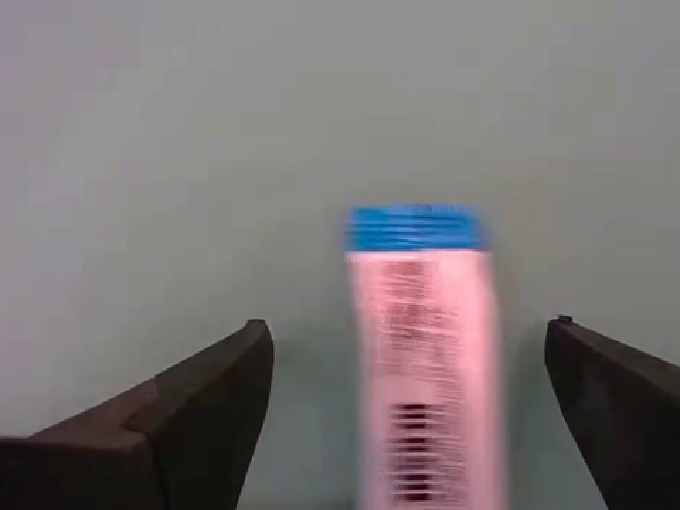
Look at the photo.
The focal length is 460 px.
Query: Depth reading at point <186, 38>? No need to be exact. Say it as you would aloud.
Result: Five inches.
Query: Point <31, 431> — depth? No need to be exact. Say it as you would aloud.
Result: Five inches.
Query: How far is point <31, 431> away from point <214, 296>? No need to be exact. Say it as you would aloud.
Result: Two inches.
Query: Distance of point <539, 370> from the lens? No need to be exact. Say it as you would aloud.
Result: Five inches.
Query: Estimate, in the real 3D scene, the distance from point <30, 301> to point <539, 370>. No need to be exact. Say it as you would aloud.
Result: Five inches.
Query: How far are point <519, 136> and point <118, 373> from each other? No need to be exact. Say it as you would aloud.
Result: Five inches.
